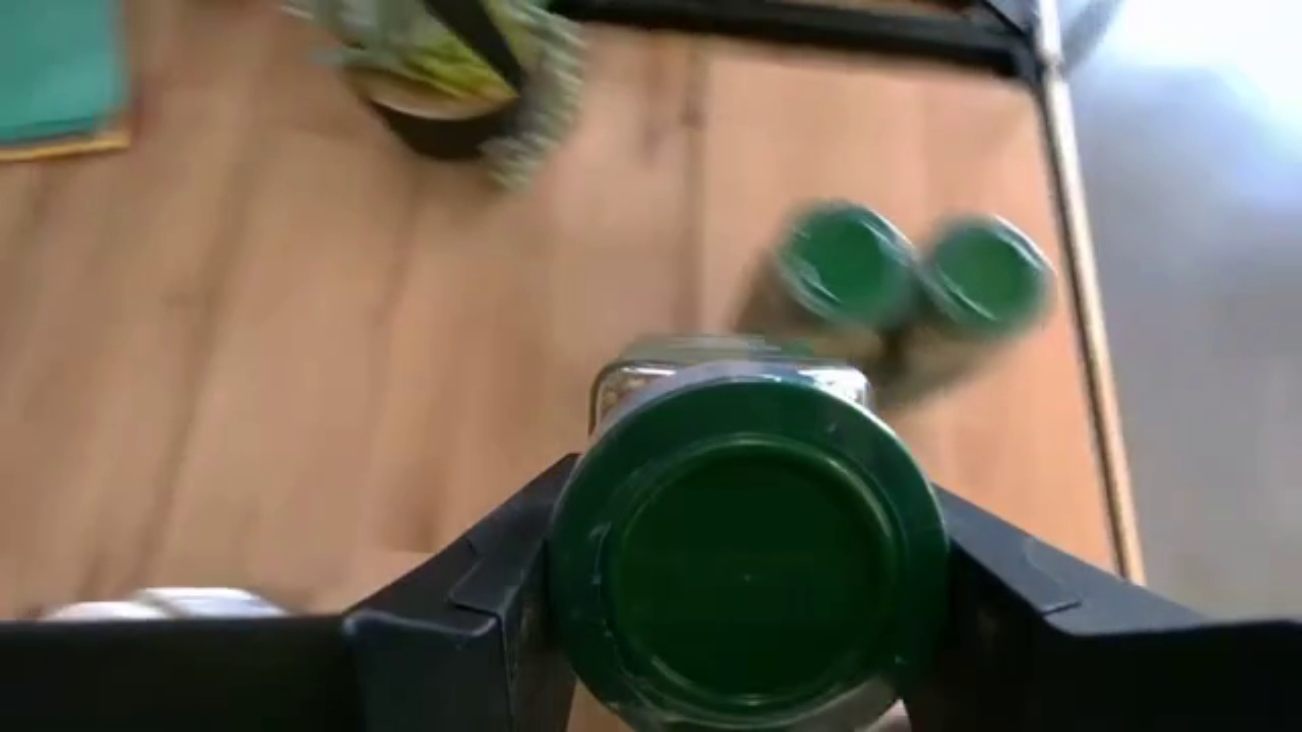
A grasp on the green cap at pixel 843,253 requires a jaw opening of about 45 mm.
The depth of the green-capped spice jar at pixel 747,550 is 72 mm.
